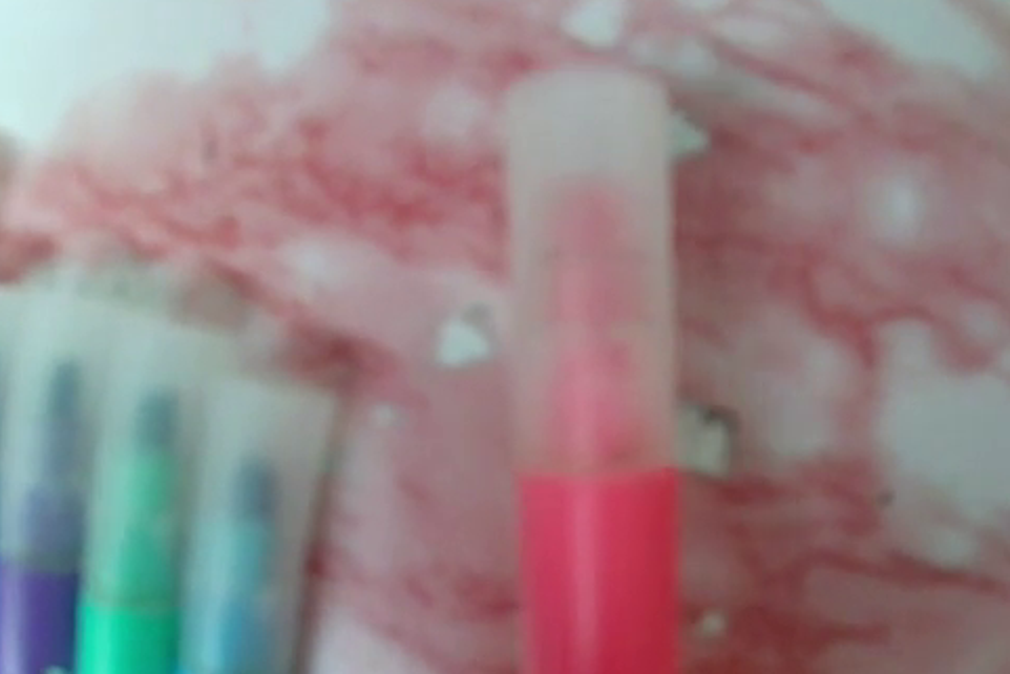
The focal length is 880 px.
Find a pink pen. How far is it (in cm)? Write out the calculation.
Pixel: (588, 129)
Edges: (523, 591), (676, 587)
Apparent span = sqrt((676 - 523)**2 + (591 - 587)**2) = 153 px
True span ~ 1.4 cm
Depth = focal length * true span / apparent span = 880 * 1.4 / 153 = 8.1 cm
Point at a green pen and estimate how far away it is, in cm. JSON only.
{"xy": [150, 429], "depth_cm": 9.8}
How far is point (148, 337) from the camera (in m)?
0.100
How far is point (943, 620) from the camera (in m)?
0.107
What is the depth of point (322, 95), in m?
0.104
